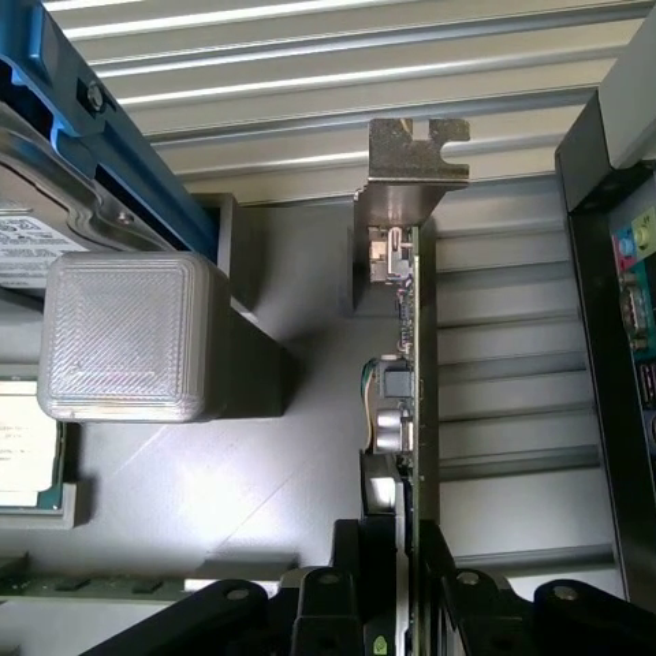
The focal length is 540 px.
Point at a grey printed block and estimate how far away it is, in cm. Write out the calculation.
Location: (130, 335)
Edge pixels: (164, 253), (164, 421)
Size in pixels = 421 - 253 = 168 px
Physical size ≈ 2.7 cm
Distance from the camera = focal length · physical size / size in pixels = 540 · 2.7 / 168 = 8.7 cm
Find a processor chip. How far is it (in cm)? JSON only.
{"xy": [3, 444], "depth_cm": 20.7}
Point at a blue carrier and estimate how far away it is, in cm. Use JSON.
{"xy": [115, 135], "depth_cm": 12.0}
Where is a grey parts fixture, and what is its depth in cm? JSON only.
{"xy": [253, 506], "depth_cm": 21.5}
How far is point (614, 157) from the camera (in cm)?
17.7
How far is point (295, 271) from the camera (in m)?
0.229
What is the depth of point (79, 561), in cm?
21.2
